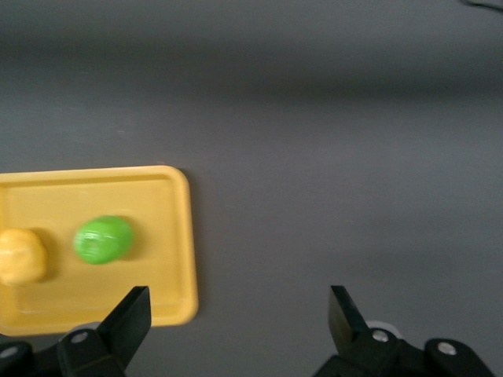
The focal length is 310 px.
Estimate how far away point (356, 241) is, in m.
0.533
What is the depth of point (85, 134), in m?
0.493
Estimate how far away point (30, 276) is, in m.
0.458
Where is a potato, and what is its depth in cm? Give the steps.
Location: (20, 256)
Endpoints: (23, 229), (23, 284)
Size in pixels = 284 − 229 = 55 px
True size ≈ 8.3 cm
Distance from the camera = focal length × true size / size in pixels = 310 × 8.3 / 55 = 46.8 cm
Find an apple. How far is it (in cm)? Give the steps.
Location: (103, 239)
Endpoints: (93, 219), (113, 260)
Size in pixels = √((113 − 93)² + (260 − 219)²) = 46 px
True size ≈ 7.1 cm
Distance from the camera = focal length × true size / size in pixels = 310 × 7.1 / 46 = 47.8 cm
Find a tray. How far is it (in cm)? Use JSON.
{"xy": [94, 192], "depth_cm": 50.1}
